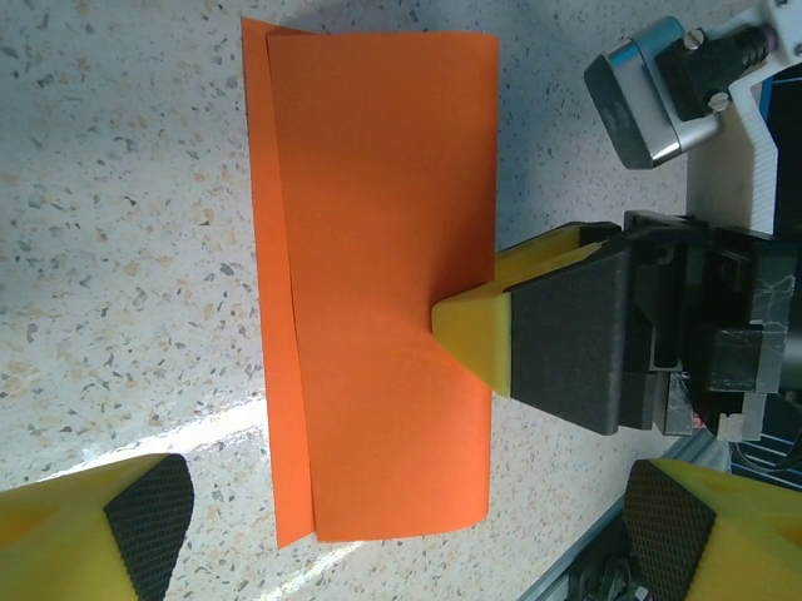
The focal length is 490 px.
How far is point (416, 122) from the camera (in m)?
0.17
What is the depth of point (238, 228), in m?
0.16
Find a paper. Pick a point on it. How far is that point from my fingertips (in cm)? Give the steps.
Where the fingertips would meet: pixel (407, 478), depth ≈ 9.3 cm
Paper: pixel (382, 137), depth ≈ 16.6 cm
Ahead = object depth - fingertip depth = 16.6 - 9.3 = 7.3 cm
Right of the fingertips ≈ -0.7 cm
Down from the fingertips ≈ -9.0 cm
Total distance = √(ahead² + right² + down²) = √(7.3² + (-0.7)² + (-9.0)²) = 11.6 cm
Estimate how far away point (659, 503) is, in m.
0.08
